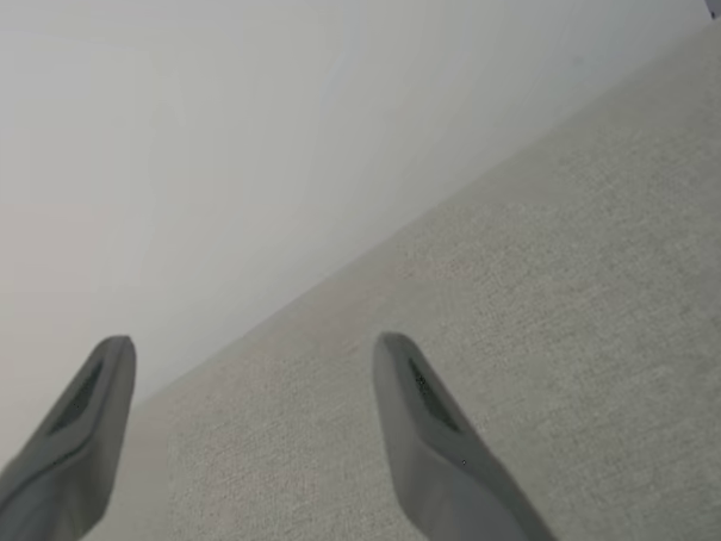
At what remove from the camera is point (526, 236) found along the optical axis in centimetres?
31.8

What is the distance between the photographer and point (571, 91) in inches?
20.97

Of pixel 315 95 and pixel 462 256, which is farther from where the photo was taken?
pixel 315 95

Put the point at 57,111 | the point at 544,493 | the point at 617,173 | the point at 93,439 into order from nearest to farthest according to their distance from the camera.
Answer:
1. the point at 93,439
2. the point at 544,493
3. the point at 617,173
4. the point at 57,111

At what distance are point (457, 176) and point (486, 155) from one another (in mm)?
31

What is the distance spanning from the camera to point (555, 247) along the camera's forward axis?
0.300 meters

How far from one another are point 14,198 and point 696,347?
535 millimetres

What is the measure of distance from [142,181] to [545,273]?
377mm

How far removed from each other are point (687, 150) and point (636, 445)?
5.64 inches

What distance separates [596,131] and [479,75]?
198 mm

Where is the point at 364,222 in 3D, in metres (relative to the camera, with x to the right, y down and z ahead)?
(0.002, -0.046, 0.576)

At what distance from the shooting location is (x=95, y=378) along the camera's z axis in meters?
0.089

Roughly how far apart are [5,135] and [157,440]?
1.010 ft

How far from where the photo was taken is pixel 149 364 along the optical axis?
624 millimetres

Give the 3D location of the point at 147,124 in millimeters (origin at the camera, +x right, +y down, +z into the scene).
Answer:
(-189, -130, 498)

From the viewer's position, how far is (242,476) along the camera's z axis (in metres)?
0.335

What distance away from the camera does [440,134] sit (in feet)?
1.769

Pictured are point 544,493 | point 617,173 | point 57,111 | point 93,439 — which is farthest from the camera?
point 57,111

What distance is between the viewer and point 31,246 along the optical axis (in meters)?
0.541

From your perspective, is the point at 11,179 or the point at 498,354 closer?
the point at 498,354

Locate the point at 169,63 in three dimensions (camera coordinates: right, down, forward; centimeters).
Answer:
(-16.0, -17.6, 47.5)

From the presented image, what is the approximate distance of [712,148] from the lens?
28.3 cm
